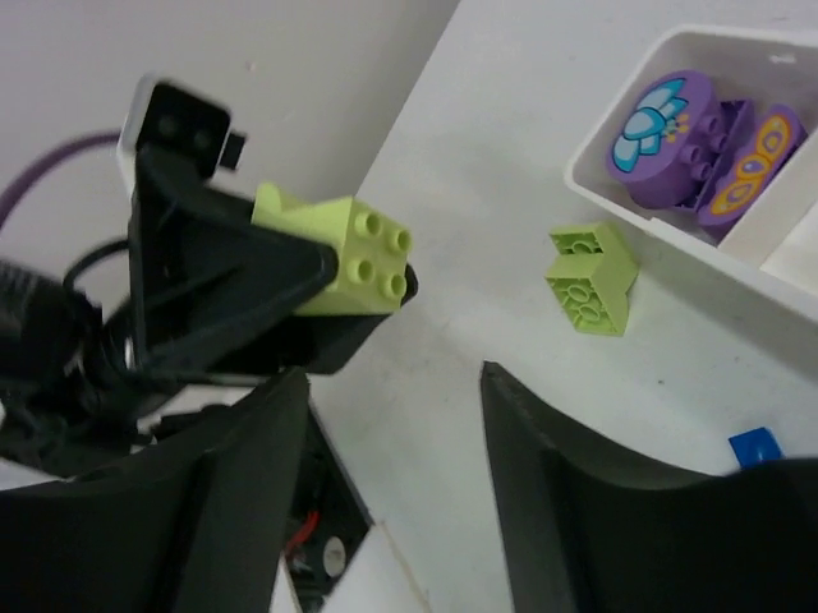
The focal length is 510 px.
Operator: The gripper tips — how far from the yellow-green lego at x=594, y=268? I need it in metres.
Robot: 0.164 metres.
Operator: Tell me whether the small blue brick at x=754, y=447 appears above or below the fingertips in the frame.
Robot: Below.
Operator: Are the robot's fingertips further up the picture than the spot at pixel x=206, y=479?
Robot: Yes.
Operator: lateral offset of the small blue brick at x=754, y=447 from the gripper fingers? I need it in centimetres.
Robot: Right by 15.4 centimetres.
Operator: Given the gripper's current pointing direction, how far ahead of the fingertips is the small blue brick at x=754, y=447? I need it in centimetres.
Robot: 1.2 centimetres.
